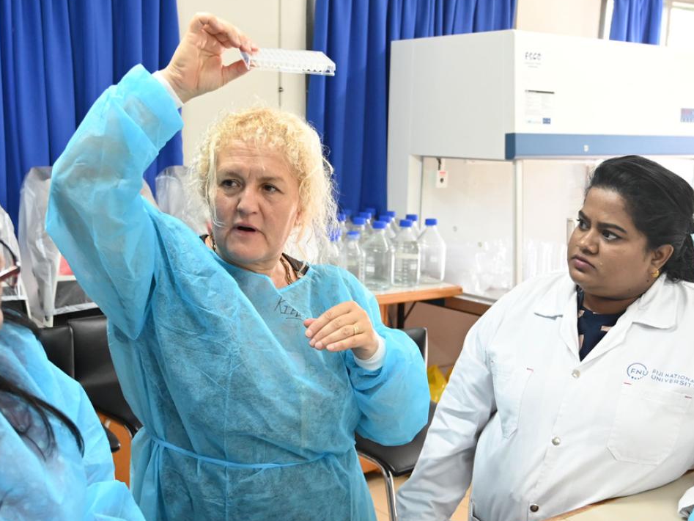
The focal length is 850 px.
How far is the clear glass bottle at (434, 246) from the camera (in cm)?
374.8
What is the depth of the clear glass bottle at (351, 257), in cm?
340.6
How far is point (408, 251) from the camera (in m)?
3.510
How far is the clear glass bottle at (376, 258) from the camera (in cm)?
350.4
